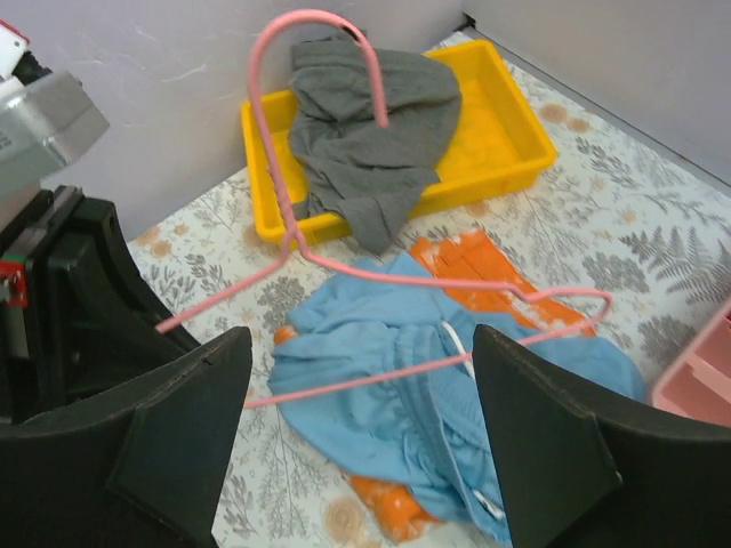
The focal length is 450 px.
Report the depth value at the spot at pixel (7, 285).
15.9 cm
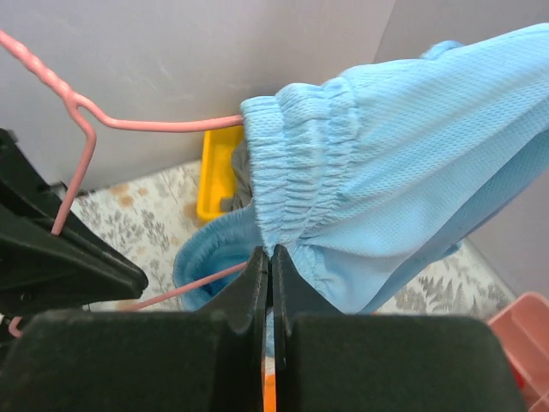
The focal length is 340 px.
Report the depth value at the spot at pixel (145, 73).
57.5 cm
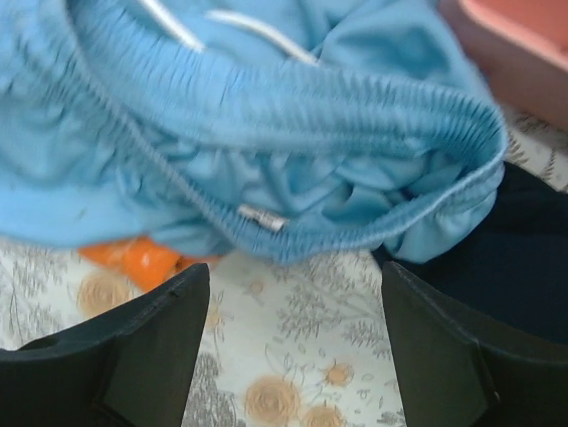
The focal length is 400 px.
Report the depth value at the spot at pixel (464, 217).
22.8 cm
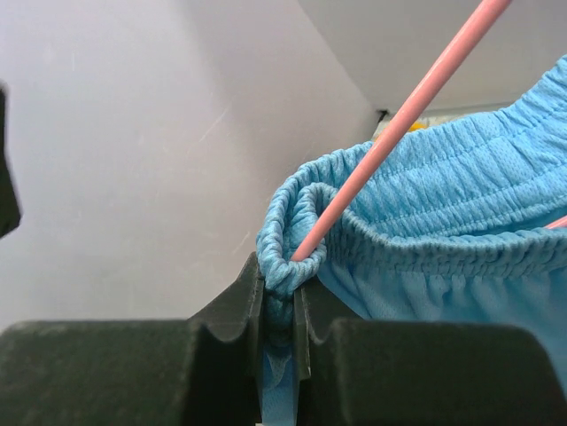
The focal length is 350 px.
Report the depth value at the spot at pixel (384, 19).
64.9 cm
